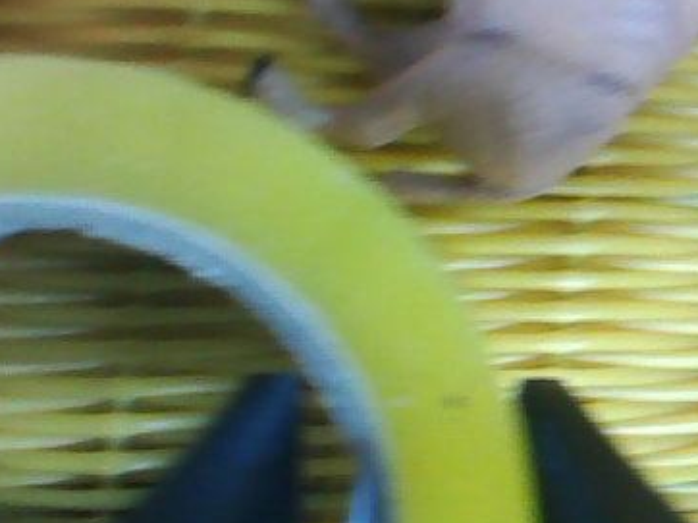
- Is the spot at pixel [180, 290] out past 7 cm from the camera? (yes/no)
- yes
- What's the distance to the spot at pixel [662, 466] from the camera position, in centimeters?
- 15.9 cm
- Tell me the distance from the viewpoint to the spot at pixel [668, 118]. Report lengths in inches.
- 6.1 in
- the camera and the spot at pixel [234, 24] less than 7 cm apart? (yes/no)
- no
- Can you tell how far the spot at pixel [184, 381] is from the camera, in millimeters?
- 152 mm
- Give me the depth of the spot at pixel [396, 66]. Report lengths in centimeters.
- 14.3 cm
